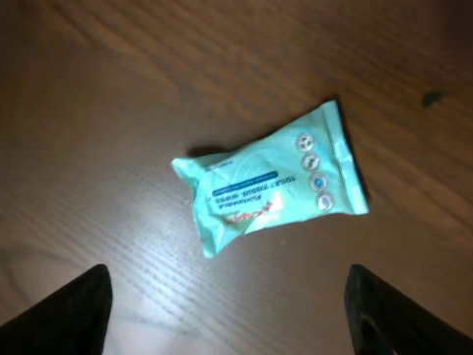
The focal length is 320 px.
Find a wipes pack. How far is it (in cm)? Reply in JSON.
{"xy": [279, 182], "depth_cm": 23.7}
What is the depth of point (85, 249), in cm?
29.4
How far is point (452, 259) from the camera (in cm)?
24.7
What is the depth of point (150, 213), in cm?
28.0
